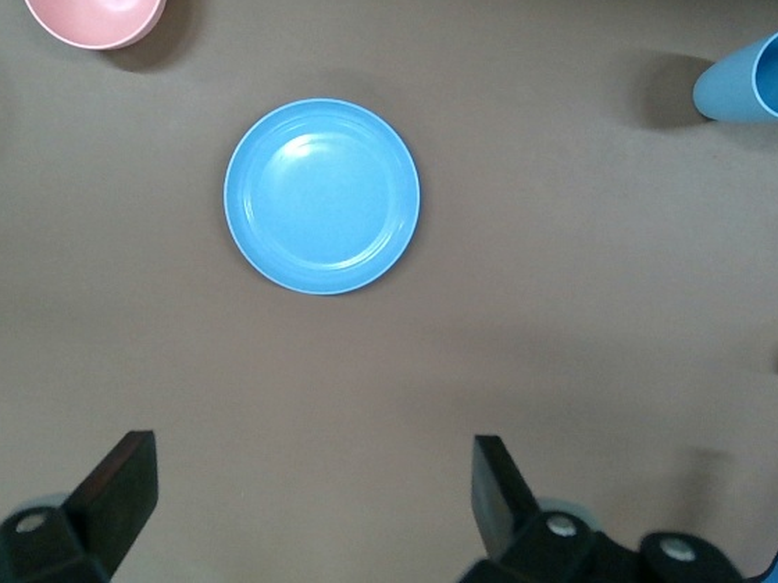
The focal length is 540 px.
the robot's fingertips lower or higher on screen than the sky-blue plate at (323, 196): lower
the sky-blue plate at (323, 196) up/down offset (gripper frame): up by 7 cm
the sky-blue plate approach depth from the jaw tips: 41 cm
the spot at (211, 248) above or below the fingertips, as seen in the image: above
